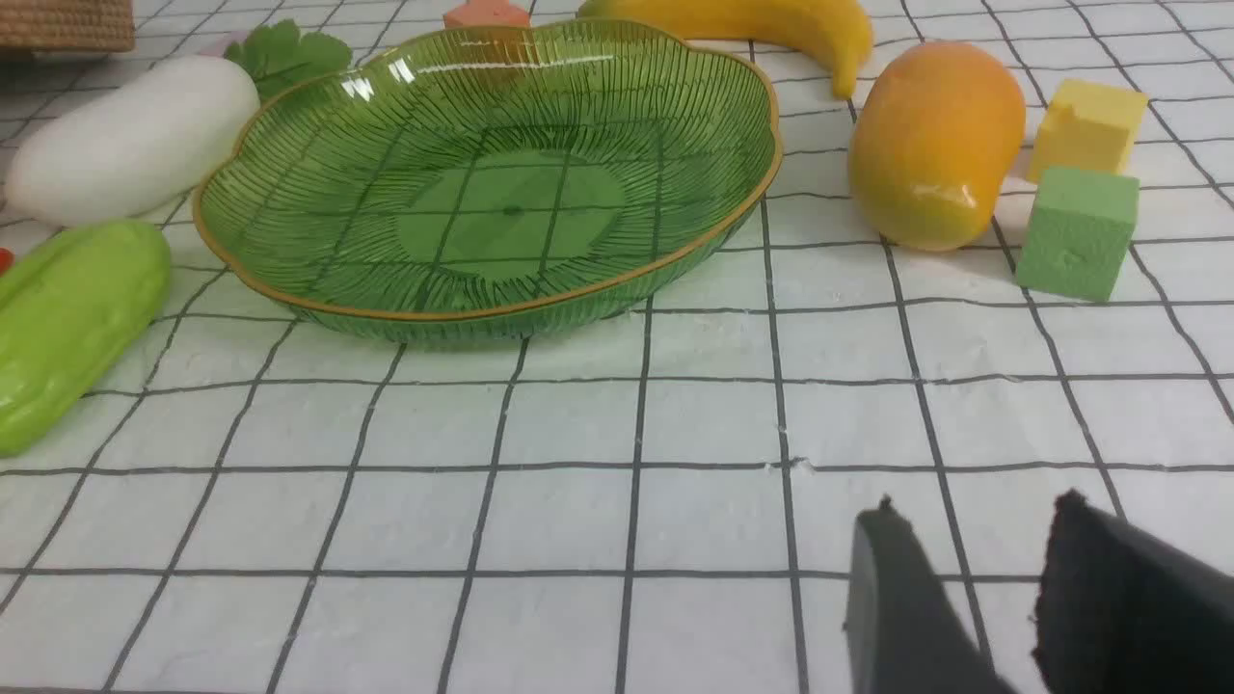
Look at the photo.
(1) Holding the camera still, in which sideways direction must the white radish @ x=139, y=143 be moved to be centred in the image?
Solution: right
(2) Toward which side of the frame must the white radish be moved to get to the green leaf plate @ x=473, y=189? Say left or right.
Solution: right
